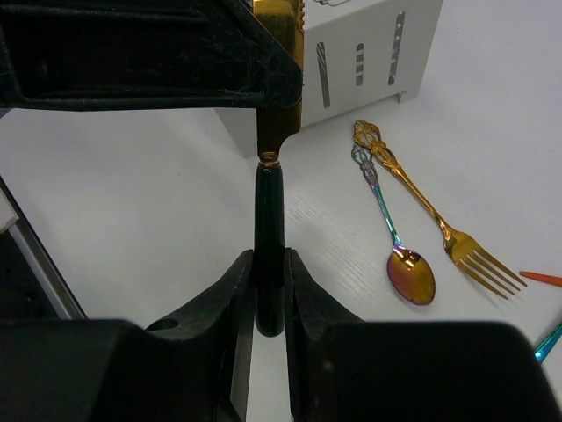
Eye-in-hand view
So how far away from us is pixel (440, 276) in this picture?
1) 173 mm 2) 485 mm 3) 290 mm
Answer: 3)
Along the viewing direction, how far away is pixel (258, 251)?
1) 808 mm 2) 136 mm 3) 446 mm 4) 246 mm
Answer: 2)
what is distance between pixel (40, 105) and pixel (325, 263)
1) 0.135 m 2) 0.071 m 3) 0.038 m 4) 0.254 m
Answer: 4)
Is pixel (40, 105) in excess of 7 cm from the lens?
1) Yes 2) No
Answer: 1)
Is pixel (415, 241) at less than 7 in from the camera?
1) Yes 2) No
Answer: 2)
